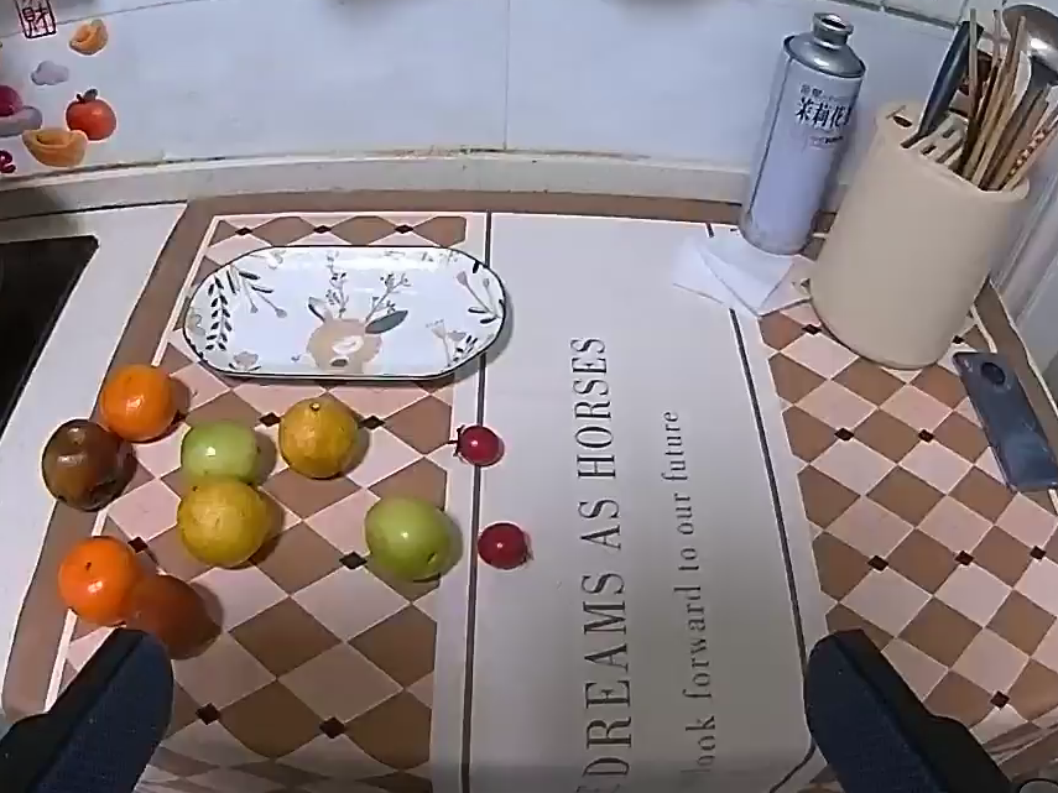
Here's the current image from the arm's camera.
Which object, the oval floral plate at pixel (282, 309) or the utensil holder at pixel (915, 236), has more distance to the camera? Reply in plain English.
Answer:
My answer is the oval floral plate.
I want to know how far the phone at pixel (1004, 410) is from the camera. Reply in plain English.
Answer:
Maybe 593 millimetres.
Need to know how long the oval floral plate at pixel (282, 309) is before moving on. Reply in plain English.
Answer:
Best guess, 284 millimetres.
